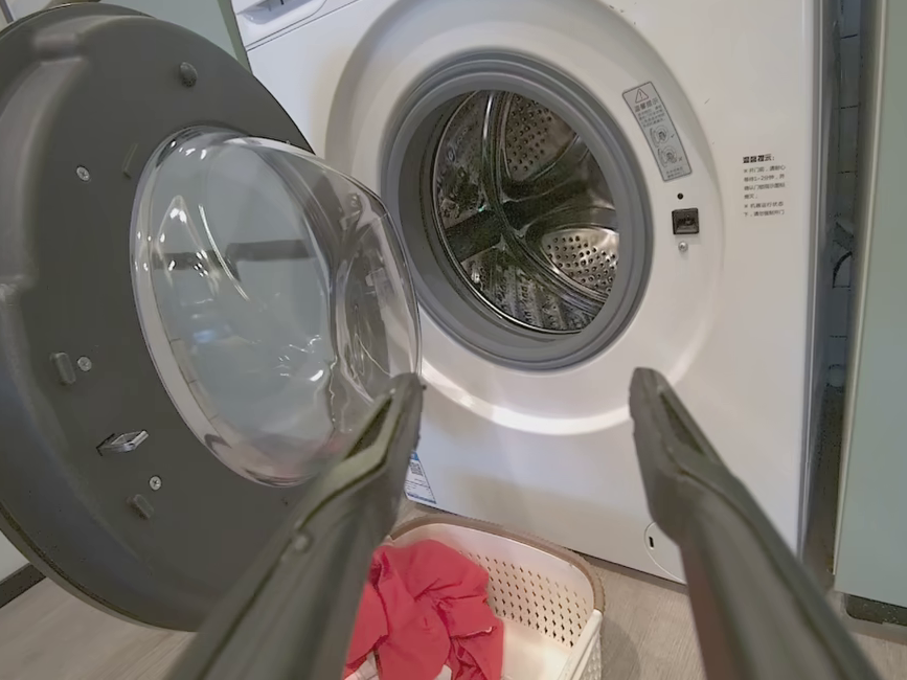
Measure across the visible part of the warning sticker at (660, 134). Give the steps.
Real span ~ 8.3 cm
Opposite edges: (637, 87), (681, 177)
Apparent span = sqrt((681 - 637)**2 + (177 - 87)**2) = 100 px
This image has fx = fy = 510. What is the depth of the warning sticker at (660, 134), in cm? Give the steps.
Depth = focal length * real span / apparent span = 510 * 8.3 / 100 = 42.3 cm
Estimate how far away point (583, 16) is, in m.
0.41
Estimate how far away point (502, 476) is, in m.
0.71
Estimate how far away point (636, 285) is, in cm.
50.0
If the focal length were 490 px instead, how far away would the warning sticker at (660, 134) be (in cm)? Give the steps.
Depth = focal length * real span / apparent span = 490 * 8.3 / 100 = 40.7 cm
